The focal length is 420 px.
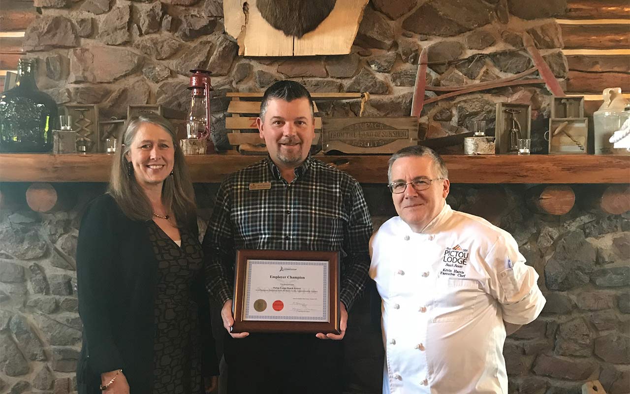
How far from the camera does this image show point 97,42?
7.52 ft

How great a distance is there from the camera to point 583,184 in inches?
85.6

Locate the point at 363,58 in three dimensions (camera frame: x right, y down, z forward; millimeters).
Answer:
(266, -759, 2279)

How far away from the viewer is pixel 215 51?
2279 millimetres

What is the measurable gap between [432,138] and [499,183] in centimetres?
41

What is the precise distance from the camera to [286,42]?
7.33 feet

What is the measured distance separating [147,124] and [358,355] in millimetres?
1596

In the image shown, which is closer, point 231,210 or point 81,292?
point 81,292

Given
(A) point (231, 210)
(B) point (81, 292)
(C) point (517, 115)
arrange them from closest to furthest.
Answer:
1. (B) point (81, 292)
2. (A) point (231, 210)
3. (C) point (517, 115)

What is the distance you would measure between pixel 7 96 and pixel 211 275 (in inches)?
54.8

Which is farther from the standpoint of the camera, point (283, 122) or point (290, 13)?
point (290, 13)

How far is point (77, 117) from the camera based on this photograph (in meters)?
2.19

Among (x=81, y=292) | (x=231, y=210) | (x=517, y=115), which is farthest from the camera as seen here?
(x=517, y=115)

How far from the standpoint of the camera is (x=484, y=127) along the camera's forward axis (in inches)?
84.0

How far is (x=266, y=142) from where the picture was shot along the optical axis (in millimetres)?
1735

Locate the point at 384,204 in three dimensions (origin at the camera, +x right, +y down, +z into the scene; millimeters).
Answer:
(376, 41, 2262)

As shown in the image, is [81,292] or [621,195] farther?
[621,195]

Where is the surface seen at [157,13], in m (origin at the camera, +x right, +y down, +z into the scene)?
(-0.86, -1.00, 2.27)

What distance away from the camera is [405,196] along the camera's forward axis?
1.55 meters

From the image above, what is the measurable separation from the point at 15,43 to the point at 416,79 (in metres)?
2.21

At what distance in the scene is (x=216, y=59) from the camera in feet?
7.47

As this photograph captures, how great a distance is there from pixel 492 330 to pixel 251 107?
1.51 m

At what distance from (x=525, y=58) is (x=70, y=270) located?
8.94ft
